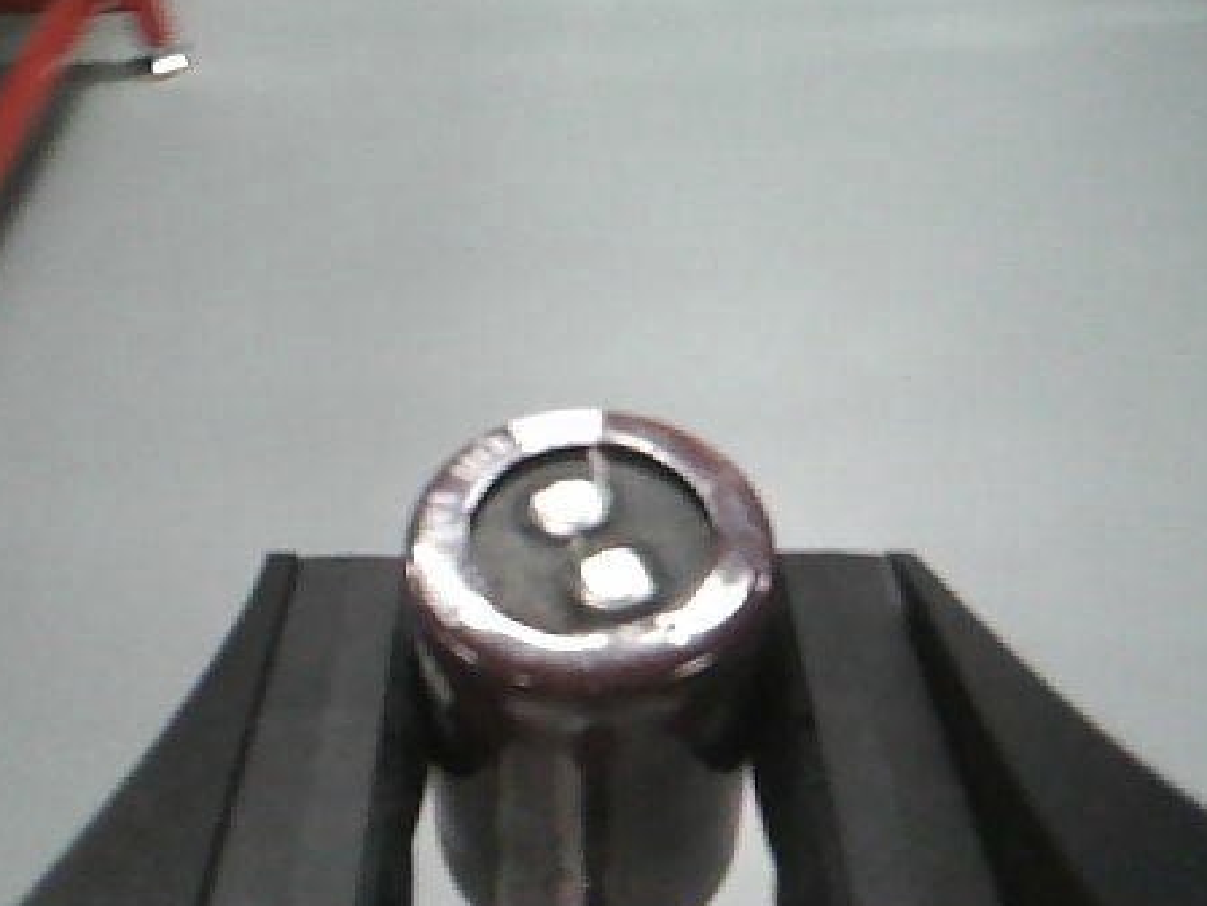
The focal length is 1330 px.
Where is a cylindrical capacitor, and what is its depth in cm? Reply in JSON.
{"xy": [592, 549], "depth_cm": 12.1}
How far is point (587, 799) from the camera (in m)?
0.125
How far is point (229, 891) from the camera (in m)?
0.091
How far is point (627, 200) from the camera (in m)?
1.718
